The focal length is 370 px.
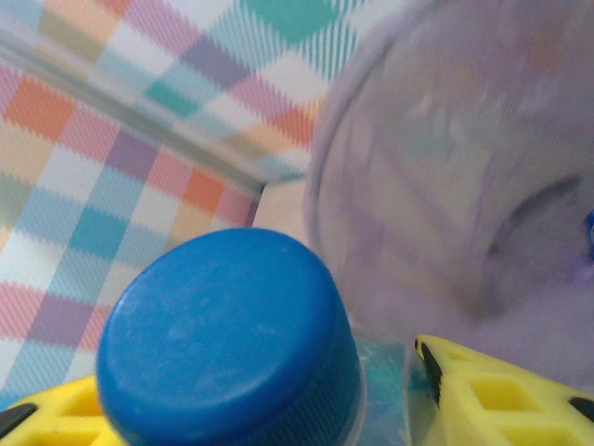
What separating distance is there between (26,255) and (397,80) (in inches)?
26.57

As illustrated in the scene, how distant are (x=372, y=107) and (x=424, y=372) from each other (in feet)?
0.81

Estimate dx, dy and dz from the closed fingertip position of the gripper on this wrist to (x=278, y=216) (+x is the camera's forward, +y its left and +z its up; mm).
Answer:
(714, 32, 53)

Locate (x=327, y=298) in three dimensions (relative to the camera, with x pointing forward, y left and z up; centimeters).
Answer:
(6.0, -0.6, -1.2)

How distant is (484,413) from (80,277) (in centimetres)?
76.9

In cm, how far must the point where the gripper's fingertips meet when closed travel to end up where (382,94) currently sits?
24.5

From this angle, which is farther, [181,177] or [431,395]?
[181,177]

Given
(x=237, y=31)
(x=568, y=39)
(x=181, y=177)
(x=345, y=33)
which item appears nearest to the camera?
(x=568, y=39)

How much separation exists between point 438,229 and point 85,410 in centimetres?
31.7

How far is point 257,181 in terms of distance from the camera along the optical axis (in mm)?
932

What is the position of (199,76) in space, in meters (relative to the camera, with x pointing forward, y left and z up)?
(0.580, 0.149, 0.236)

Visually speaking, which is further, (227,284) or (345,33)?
(345,33)

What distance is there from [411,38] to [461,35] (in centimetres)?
3.4

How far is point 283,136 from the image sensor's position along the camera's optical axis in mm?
685

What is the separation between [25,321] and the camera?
63.1 centimetres

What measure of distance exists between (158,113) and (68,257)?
32.8cm

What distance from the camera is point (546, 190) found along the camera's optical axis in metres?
0.37

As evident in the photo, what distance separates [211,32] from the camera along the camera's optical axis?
476 mm

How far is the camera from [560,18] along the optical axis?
0.747 feet

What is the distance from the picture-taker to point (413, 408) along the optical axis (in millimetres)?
63

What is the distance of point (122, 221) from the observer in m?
0.74

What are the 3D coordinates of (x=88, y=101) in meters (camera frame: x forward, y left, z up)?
(0.704, 0.397, 0.238)

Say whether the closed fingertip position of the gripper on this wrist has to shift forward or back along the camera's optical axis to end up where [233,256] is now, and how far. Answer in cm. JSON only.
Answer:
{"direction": "back", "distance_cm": 2.4}

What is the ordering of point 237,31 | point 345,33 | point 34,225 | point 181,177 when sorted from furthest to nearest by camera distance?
point 181,177 → point 34,225 → point 237,31 → point 345,33

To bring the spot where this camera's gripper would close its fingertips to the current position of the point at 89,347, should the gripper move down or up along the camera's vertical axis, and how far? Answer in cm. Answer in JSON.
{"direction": "down", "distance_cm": 20.0}

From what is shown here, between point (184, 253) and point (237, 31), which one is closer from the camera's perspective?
point (184, 253)

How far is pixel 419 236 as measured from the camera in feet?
1.05
